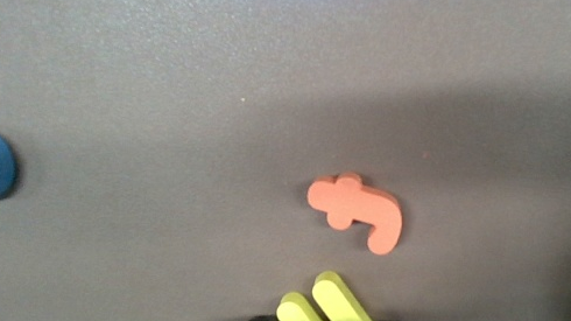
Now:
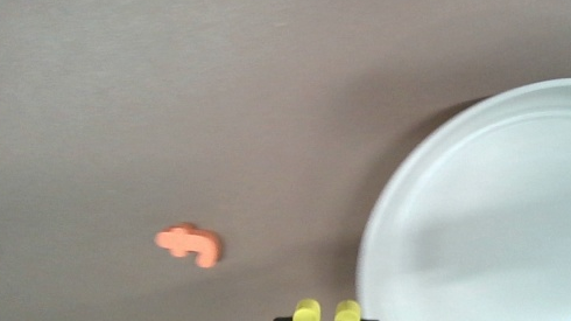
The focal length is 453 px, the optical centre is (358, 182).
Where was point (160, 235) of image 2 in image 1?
[313, 187]
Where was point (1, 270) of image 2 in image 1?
[38, 208]
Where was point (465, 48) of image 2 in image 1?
out of view
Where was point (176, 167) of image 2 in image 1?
[363, 73]
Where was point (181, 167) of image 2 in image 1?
[371, 74]
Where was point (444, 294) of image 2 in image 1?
out of view
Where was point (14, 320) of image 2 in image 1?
[43, 293]
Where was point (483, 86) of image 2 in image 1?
out of view
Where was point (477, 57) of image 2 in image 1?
out of view
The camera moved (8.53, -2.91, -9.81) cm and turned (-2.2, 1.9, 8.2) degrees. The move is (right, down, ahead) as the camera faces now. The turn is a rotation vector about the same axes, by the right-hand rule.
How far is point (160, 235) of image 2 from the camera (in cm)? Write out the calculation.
Same point in image 1: (313, 187)
Lens distortion: small
Corrected for the turn = (313, 187) rotated by (2.2, -1.9, -8.2) degrees = (298, 177)
Shift in x = 298 - 160 = 138 px
Pixels from centre = 298 - 358 = -60 px
Depth = (focal length · move right - pixels from centre · move ahead) / shift = (453 · 8.53 - (-60) · (-9.81)) / 138 = (3864.09 - 588.6) / 138 = 3275.49 / 138 = 23.7 cm
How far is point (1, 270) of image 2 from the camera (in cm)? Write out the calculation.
Same point in image 1: (38, 208)
Lens distortion: small
Corrected for the turn = (38, 208) rotated by (2.2, -1.9, -8.2) degrees = (22, 238)
Shift in y = 238 - 270 = -32 px
Pixels from centre = 238 - 182 = 56 px
Depth = (focal length · move down - pixels from centre · move ahead) / shift = (453 · (-2.91) - 56 · (-9.81)) / (-32) = (-1318.23 - (-549.36)) / (-32) = -768.87 / (-32) = 24.0 cm
